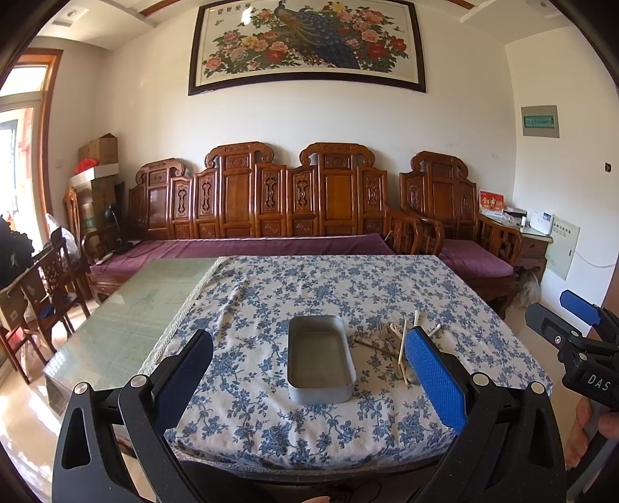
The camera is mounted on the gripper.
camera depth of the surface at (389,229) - 1.52m
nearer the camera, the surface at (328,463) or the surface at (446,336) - The surface at (328,463)
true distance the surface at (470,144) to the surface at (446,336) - 1.77m
